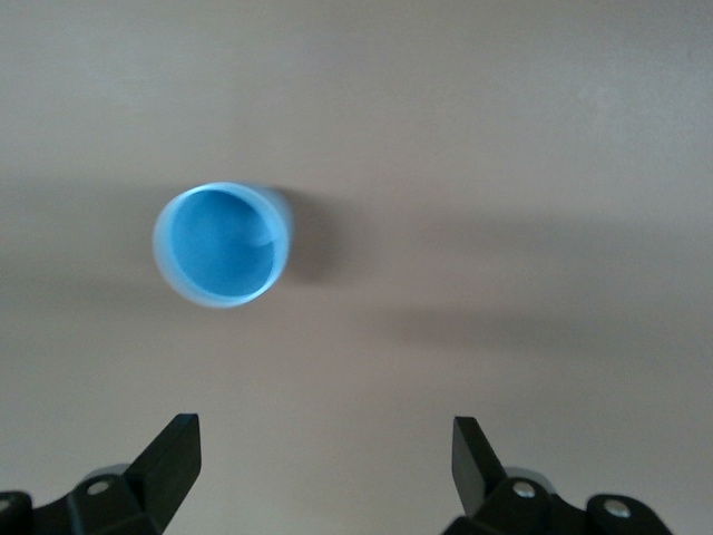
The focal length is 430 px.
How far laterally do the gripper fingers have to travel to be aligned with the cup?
Close to 0.102 m left.
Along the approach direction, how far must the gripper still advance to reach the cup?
0.205 m more.
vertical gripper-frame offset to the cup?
Target offset 0.056 m up.
